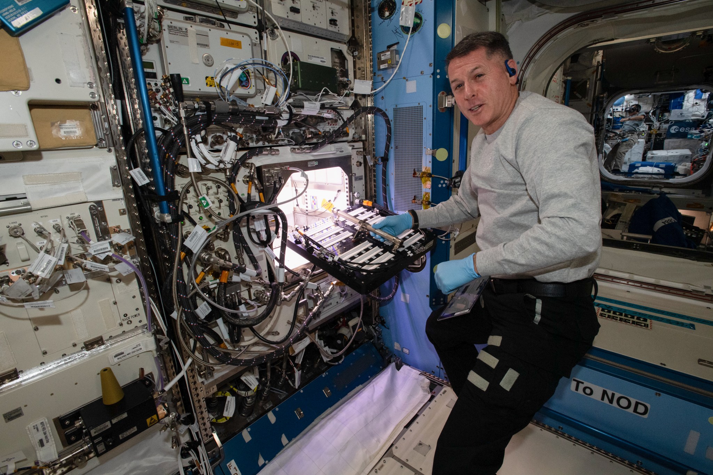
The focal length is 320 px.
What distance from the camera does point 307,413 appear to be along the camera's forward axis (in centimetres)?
293

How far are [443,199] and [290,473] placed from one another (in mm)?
2645

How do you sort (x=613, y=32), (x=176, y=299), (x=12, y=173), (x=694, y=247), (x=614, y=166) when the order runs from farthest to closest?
(x=614, y=166) > (x=694, y=247) > (x=613, y=32) > (x=176, y=299) > (x=12, y=173)

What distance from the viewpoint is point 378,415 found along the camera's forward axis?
2988 mm

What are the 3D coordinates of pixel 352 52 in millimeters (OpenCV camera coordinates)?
(-35, -1773, 3088)

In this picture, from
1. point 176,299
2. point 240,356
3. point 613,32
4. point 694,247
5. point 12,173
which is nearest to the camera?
point 12,173

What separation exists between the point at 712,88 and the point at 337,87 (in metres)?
5.52

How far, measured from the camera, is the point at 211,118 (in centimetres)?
202

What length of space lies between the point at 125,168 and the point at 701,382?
13.8 feet

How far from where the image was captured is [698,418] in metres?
2.25

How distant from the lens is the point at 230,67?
2.19m

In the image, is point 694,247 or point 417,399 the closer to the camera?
point 417,399

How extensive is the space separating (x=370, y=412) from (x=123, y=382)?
201 centimetres

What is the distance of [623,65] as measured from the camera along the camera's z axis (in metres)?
4.95

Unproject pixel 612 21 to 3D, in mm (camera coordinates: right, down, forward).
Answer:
(2338, -1974, 2951)

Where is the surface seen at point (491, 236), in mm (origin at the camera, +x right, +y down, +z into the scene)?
(826, -9, 1973)

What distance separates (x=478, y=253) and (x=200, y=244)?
1.67 m

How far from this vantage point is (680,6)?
265 centimetres

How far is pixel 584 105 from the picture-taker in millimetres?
5223

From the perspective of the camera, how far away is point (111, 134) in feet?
5.79

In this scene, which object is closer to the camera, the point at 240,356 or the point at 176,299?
the point at 176,299

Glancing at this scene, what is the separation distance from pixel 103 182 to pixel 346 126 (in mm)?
1880

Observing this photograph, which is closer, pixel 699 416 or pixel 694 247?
pixel 699 416
